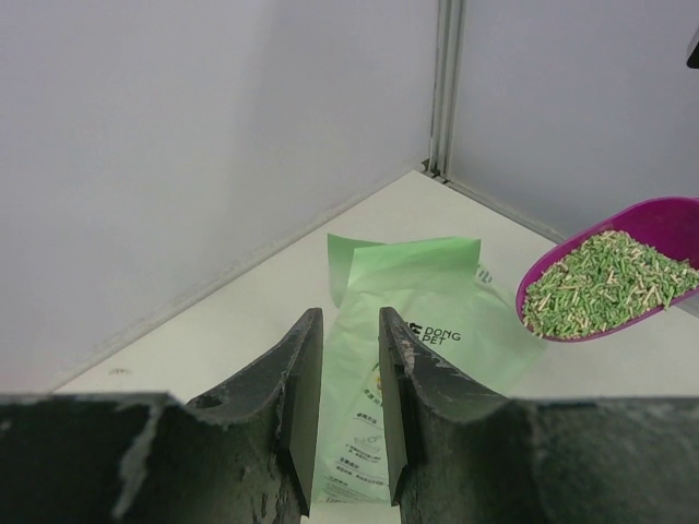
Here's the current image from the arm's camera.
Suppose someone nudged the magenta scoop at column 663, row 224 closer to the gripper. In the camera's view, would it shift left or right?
left
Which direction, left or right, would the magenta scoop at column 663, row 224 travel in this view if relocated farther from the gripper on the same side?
right
